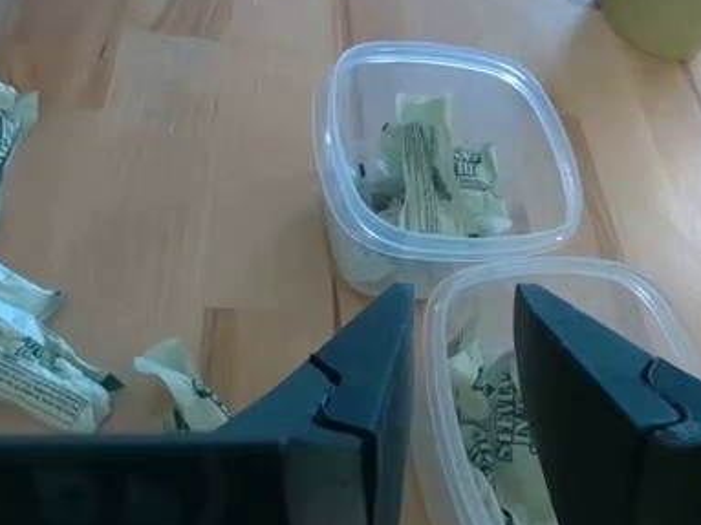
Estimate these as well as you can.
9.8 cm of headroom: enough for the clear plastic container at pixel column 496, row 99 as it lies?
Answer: Yes
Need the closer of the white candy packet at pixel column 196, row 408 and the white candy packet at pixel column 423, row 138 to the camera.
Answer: The white candy packet at pixel column 196, row 408
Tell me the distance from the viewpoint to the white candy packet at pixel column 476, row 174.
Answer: 22.3 cm
